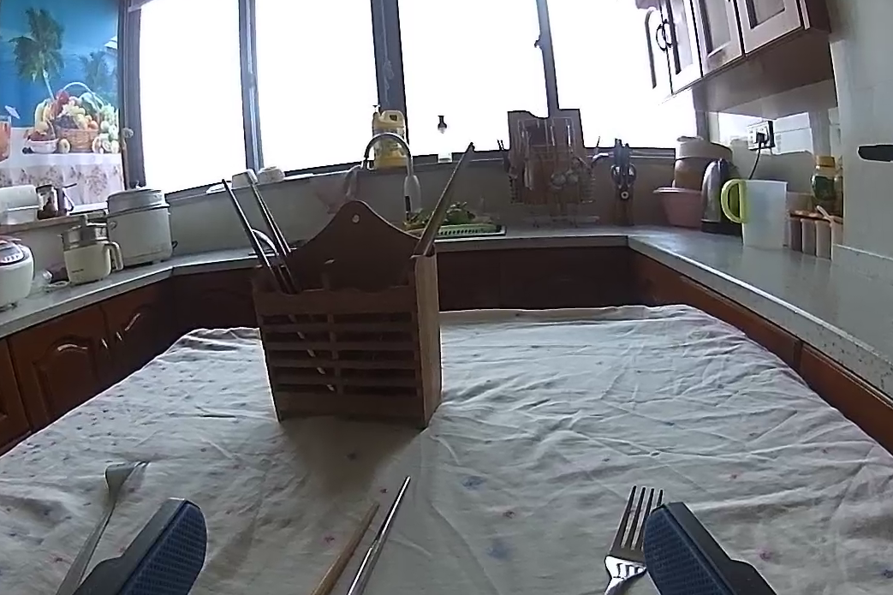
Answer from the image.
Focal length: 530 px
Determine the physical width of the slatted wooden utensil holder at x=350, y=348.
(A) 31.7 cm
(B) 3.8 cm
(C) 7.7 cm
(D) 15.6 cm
(D) 15.6 cm

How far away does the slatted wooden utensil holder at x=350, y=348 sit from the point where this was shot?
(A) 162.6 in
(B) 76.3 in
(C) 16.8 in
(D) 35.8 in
(C) 16.8 in

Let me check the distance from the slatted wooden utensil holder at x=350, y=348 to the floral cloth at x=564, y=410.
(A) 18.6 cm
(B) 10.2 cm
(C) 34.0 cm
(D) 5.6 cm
(A) 18.6 cm

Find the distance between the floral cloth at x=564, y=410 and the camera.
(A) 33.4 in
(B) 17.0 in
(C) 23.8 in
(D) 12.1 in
(B) 17.0 in

